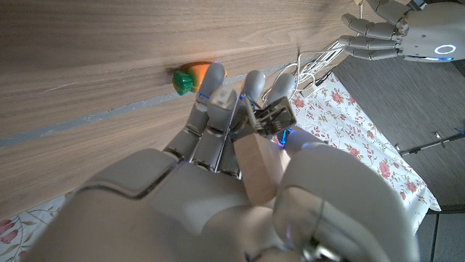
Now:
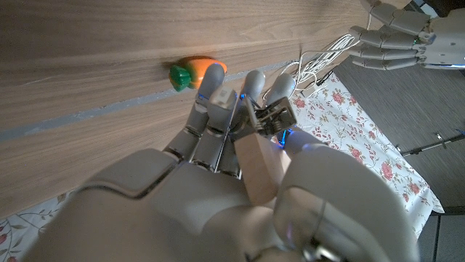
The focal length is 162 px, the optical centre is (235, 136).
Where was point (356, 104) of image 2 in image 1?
[355, 104]
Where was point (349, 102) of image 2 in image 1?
[348, 102]
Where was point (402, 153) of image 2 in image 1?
[401, 152]
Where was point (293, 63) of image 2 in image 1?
[292, 65]
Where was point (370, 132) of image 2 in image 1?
[368, 132]
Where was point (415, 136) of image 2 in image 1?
[414, 135]
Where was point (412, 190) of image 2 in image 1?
[409, 188]
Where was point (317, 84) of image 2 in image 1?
[316, 84]
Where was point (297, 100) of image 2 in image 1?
[296, 100]
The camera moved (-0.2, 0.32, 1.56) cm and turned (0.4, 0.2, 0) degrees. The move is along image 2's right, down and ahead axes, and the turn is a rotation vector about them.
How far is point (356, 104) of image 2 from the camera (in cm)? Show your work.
Match in image 1: (355, 104)
Lens distortion: small
With the camera's turn undone = (355, 104) rotated by (-0.4, -0.2, 0) degrees = (354, 105)
Parallax in x = 354 - 356 = -2 px, too small to triangulate
Depth by eye ~ 100.2 cm
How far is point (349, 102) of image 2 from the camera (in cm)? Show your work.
Match in image 1: (348, 102)
Lens distortion: small
With the camera's turn undone = (348, 102) rotated by (-0.4, -0.2, 0) degrees = (347, 103)
Parallax in x = 347 - 349 = -2 px, too small to triangulate
Depth by eye ~ 99.9 cm
